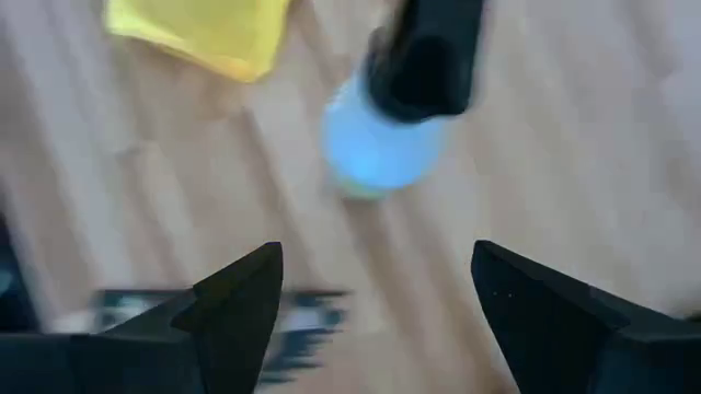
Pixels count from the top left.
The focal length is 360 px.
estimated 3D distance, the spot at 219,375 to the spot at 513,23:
37.3 cm
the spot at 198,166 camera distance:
31.0 cm
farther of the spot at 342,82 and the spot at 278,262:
the spot at 342,82
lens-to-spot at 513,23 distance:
32.8 cm
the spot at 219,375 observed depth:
6.4 cm
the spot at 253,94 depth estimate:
31.8 cm
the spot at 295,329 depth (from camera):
29.1 cm
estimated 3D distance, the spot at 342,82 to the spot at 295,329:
21.8 cm
